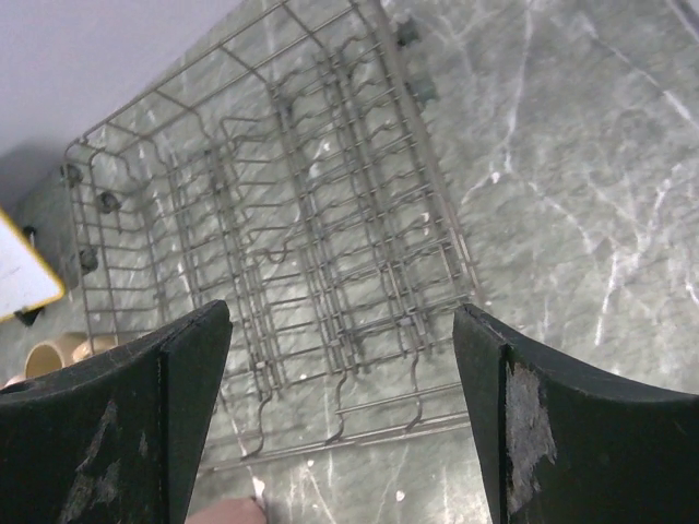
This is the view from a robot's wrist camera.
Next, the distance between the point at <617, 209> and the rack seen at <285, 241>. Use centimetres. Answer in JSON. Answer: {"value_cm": 34}
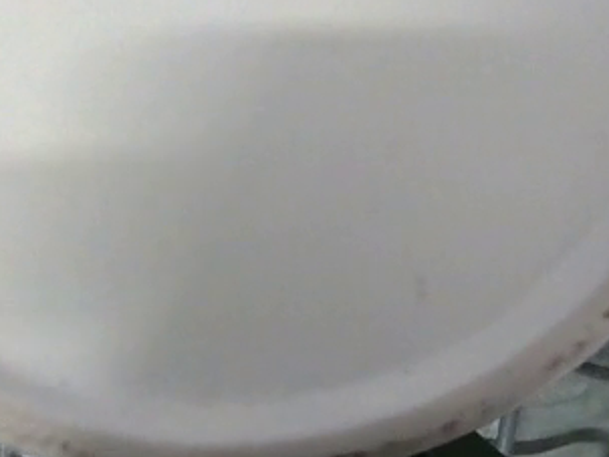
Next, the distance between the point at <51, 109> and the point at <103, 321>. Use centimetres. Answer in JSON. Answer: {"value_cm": 2}
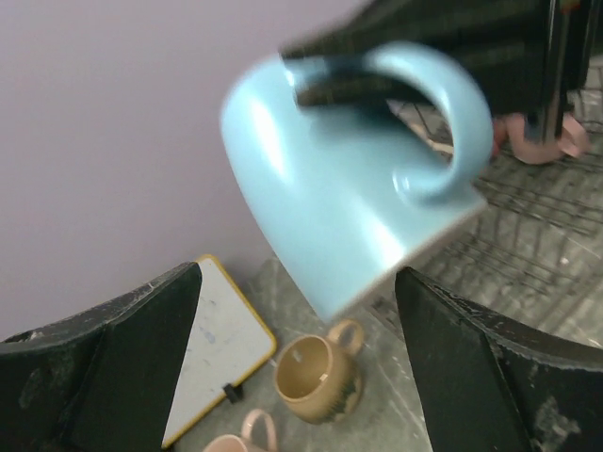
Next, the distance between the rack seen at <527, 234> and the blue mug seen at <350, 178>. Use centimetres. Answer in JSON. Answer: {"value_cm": 46}
